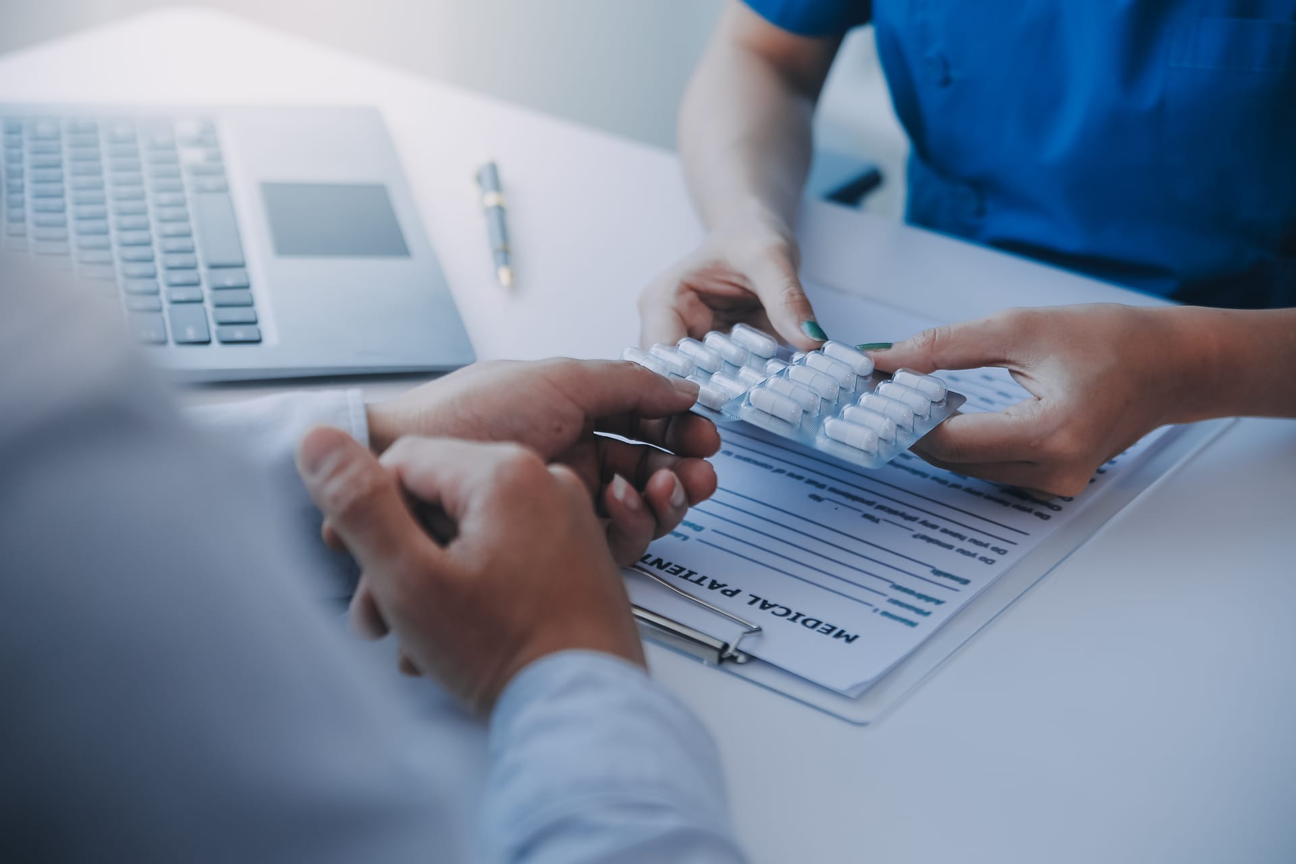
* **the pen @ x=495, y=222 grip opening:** 0.010 m
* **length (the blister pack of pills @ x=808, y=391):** 0.145 m
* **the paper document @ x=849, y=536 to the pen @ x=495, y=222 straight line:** 0.339 m
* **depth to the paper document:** 0.704 m
